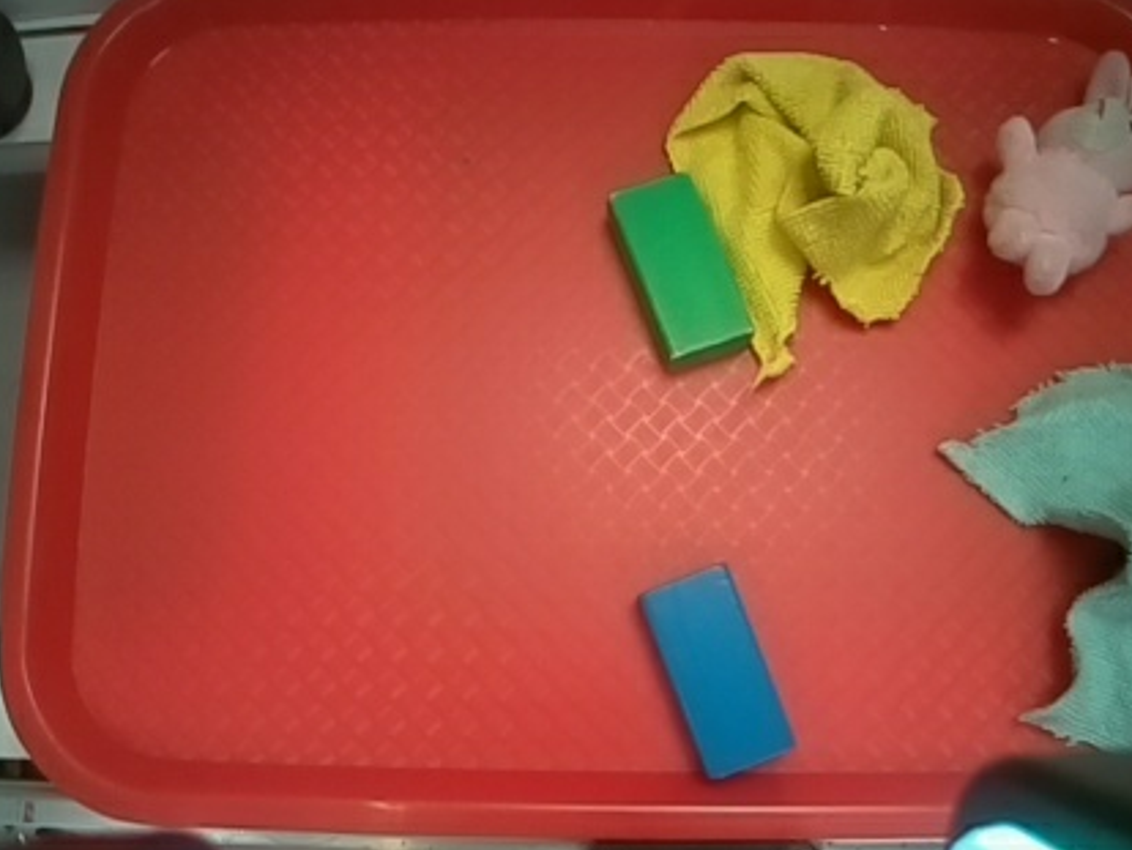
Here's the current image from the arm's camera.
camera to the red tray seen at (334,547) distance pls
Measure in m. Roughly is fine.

0.28 m.

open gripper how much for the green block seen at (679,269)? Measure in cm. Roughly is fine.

3 cm.

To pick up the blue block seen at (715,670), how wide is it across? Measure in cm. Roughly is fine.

3 cm.

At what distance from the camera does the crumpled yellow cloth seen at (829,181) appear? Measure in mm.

279 mm.

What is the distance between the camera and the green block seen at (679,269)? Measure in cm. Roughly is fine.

29 cm.

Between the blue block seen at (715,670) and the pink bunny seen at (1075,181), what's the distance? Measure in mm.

197 mm.

